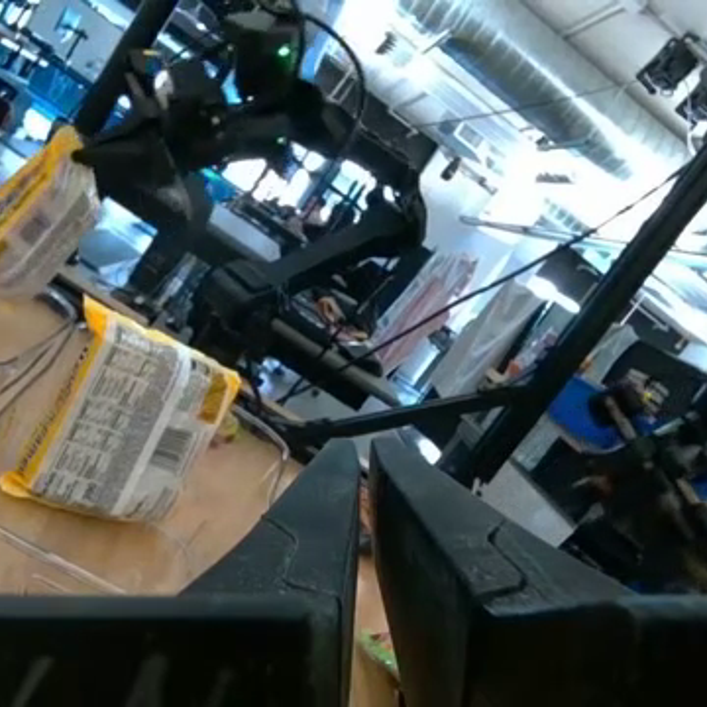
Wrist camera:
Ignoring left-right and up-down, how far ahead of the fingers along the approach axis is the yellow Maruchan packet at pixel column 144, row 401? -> 248 mm
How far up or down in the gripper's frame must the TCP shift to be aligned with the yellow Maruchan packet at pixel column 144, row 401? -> Down 96 mm
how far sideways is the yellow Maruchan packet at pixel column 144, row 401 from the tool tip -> Left 105 mm
